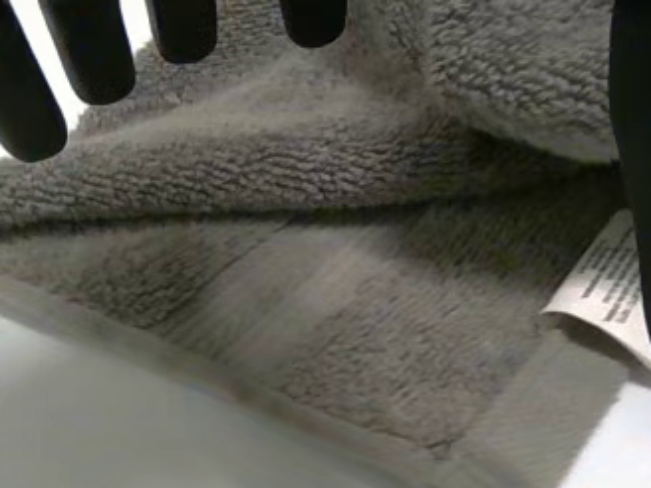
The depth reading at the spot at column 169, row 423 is 26.9 cm.
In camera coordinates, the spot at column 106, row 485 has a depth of 24.8 cm.
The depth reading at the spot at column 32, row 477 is 25.3 cm.
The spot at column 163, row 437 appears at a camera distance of 26.3 cm.
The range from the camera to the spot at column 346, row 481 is 25.2 cm.
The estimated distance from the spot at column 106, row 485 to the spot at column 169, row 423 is 3.1 cm.
